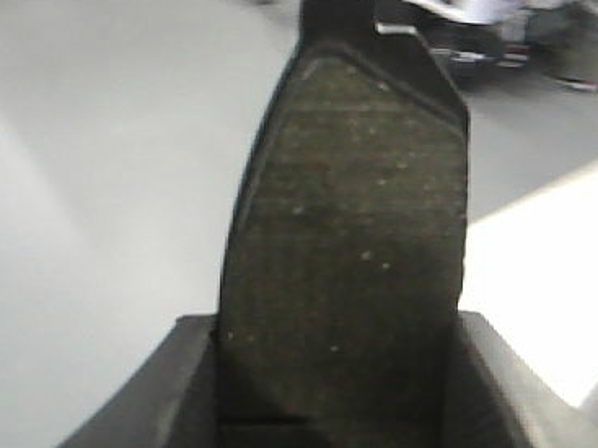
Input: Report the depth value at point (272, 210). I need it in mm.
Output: 113
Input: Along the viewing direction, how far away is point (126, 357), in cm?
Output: 154.1
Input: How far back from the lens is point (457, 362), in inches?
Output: 4.4
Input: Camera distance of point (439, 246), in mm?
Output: 115
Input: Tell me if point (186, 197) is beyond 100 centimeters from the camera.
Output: Yes
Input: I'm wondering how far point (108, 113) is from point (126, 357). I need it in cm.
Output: 92.1
